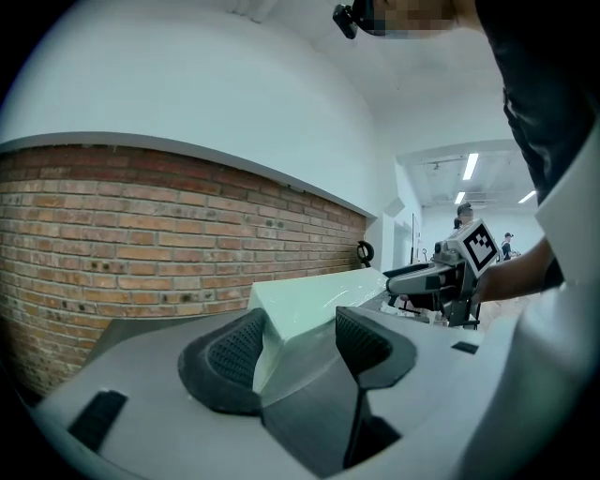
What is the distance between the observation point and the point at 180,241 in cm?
46.9

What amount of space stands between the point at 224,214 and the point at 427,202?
22.363 ft

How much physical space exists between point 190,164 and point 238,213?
30.8 cm

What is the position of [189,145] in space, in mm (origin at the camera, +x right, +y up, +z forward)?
(-398, 334, 375)

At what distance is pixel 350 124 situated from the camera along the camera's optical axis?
1050 mm

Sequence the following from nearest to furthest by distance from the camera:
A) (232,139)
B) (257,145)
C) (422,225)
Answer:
(232,139), (257,145), (422,225)

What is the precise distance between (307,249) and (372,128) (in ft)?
5.974

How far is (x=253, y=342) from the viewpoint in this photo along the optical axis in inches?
3.02

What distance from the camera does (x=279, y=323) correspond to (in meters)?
0.086

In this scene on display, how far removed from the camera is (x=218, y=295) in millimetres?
566

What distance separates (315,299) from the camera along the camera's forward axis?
11.0cm

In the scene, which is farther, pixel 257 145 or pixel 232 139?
pixel 257 145

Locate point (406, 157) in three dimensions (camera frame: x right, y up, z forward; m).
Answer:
(1.212, 0.940, 1.269)

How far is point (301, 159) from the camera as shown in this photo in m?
0.689

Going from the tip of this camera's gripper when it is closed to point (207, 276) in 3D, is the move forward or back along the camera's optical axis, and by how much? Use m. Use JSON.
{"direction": "forward", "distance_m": 0.429}

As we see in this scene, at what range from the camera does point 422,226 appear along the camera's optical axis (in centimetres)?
452.2

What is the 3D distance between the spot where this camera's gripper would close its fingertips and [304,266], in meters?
0.801

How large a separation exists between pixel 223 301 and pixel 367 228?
4.740 feet

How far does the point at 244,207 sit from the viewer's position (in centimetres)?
64.5

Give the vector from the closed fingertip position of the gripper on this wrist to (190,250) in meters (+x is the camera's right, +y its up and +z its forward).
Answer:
(-0.461, 0.003, 0.386)

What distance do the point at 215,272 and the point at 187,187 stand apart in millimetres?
386

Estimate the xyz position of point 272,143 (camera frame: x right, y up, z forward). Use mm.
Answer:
(-132, 439, 576)

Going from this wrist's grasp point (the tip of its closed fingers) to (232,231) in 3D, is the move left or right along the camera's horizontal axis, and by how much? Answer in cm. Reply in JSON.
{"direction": "left", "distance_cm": 32.4}

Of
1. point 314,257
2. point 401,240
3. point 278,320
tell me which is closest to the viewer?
point 278,320

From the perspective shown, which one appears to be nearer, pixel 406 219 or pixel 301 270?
pixel 301 270

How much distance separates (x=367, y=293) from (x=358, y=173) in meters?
1.209

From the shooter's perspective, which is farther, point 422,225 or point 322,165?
point 422,225
